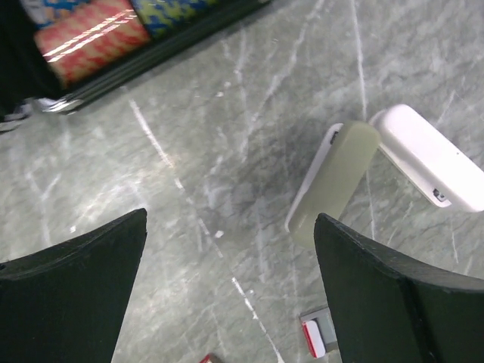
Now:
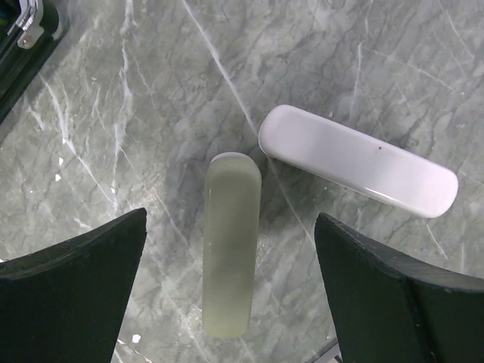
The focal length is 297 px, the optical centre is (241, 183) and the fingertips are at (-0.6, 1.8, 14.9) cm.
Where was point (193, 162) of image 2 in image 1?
[317, 122]
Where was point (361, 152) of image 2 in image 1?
[444, 151]
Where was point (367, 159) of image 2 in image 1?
[447, 158]
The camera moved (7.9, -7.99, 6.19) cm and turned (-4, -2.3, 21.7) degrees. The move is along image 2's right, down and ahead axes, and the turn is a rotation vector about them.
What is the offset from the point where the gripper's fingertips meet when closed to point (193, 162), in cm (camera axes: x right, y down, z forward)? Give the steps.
Same point in image 1: (317, 122)
Lens distortion: small
With the camera's turn undone = (317, 122) rotated by (4, 2.3, -21.7) degrees = (298, 73)
Shift in x = 298 − 193 = 105 px
Pixels from centre = 298 − 241 = 57 px
Depth = (focal length × move right − pixels from centre × move ahead) / shift = (297 × 7.9 − 57 × 6.19) / 105 = (2346.3 − 352.83) / 105 = 1993.47 / 105 = 19.0 cm
Right of the camera = (x − centre x) × depth / focal length = (193 − 241) × 19.0 / 297 = -3.1 cm
Down from the camera = (y − centre y) × depth / focal length = (162 − 183) × 19.0 / 297 = -1.3 cm
From the fingertips = (right, down, depth) − fingertips = (-3.1, -1.3, 19.0) − (-0.6, 1.8, 14.9) = (-2.5, -3.1, 4.1) cm
Between the fingers? no
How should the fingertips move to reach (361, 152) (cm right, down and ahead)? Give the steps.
Same point in image 1: (444, 151)
Lens distortion: small
With the camera's turn undone = (444, 151) rotated by (4, 2.3, -21.7) degrees = (434, 50)
Shift in y = 50 − 152 = -102 px
Pixels from centre = 50 − 183 = -133 px
Depth = (focal length × move down − pixels from centre × move ahead) / shift = (297 × (-7.99) − (-133) × 6.19) / (-102) = (-2373.03 − (-823.27)) / (-102) = -1549.76 / (-102) = 15.2 cm
Right of the camera = (x − centre x) × depth / focal length = (361 − 241) × 15.2 / 297 = 6.1 cm
Down from the camera = (y − centre y) × depth / focal length = (152 − 183) × 15.2 / 297 = -1.6 cm
From the fingertips = (right, down, depth) − fingertips = (6.1, -1.6, 15.2) − (-0.6, 1.8, 14.9) = (6.7, -3.4, 0.3) cm
Between the fingers? no
